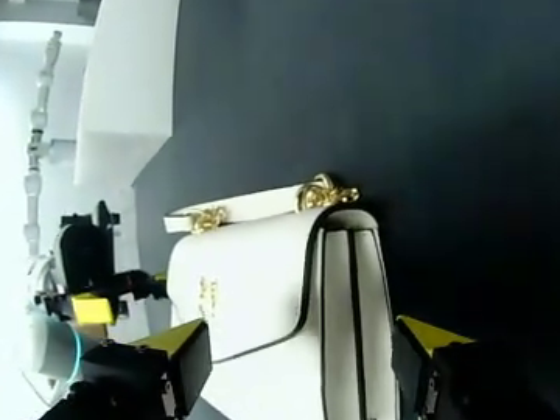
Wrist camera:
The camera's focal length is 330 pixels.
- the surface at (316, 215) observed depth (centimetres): 14.7
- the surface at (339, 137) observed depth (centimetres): 19.0
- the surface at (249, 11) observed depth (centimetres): 28.4
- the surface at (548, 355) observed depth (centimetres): 9.0
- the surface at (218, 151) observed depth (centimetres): 32.4
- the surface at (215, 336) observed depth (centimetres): 19.4
